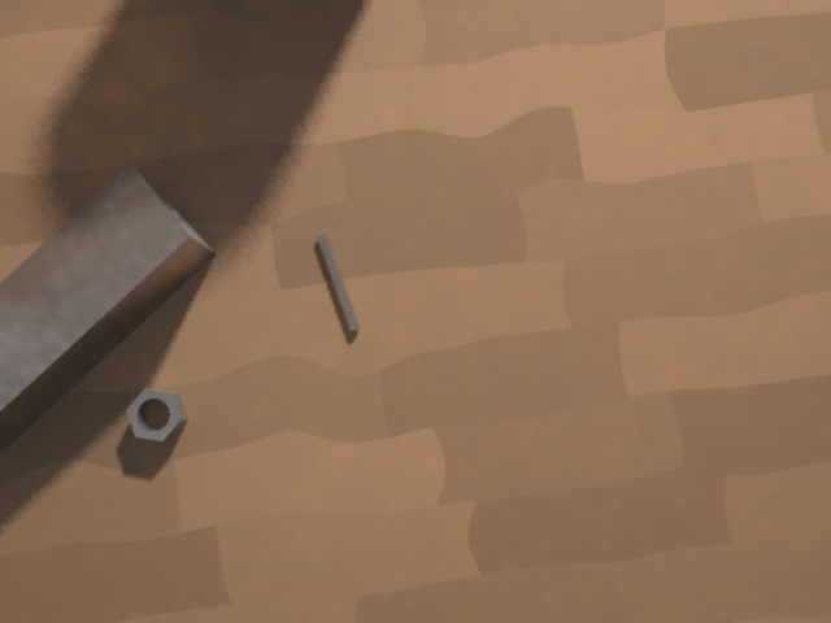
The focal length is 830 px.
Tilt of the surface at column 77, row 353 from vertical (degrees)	0
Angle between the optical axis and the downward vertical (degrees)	6
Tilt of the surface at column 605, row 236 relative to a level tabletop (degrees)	0
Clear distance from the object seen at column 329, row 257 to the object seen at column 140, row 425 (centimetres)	6.2
